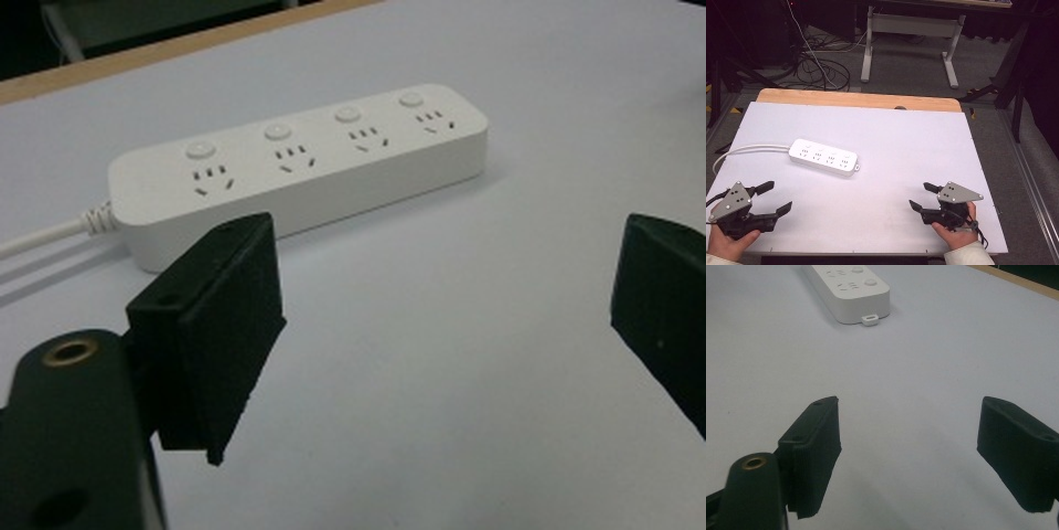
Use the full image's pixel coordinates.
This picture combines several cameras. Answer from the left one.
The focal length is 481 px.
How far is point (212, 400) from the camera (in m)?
0.079
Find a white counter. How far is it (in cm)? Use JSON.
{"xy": [477, 365], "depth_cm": 20.0}
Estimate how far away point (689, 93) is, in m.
0.383
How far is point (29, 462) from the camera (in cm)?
5.2
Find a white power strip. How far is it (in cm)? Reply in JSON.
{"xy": [300, 166], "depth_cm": 24.3}
